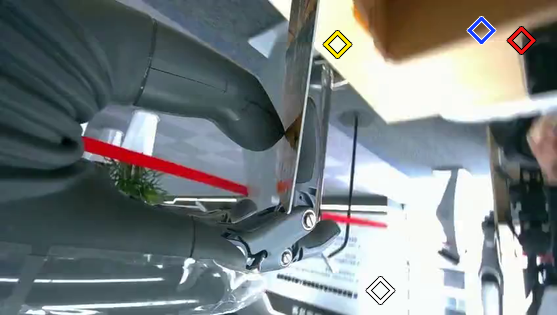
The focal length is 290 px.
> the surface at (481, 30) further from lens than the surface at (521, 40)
no
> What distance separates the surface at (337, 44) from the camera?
roughly 0.396 m
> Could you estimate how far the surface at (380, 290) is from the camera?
roughly 5.129 m
